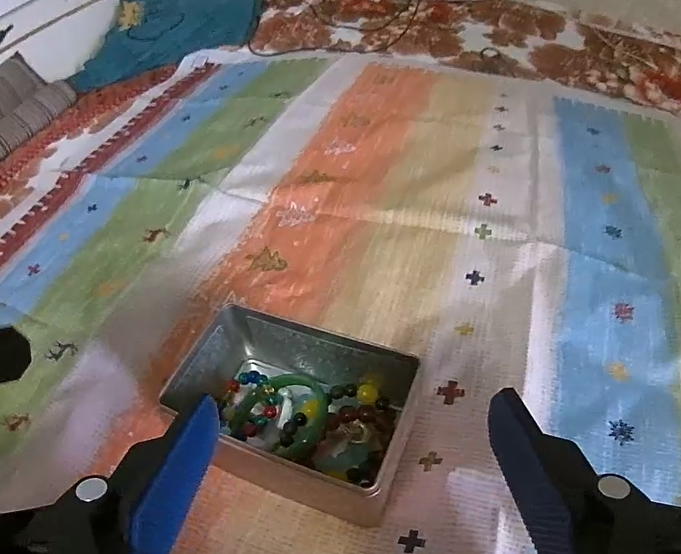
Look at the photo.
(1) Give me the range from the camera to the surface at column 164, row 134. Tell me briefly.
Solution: The surface at column 164, row 134 appears at a camera distance of 61.9 cm.
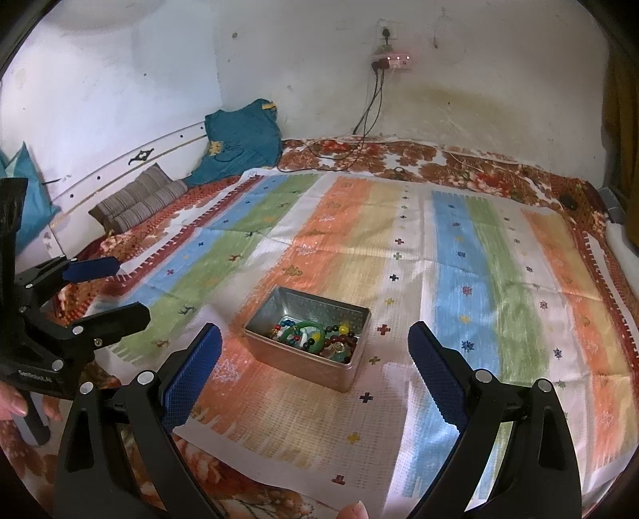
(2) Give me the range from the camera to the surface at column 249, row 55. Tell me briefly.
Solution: The surface at column 249, row 55 appears at a camera distance of 92.9 cm.
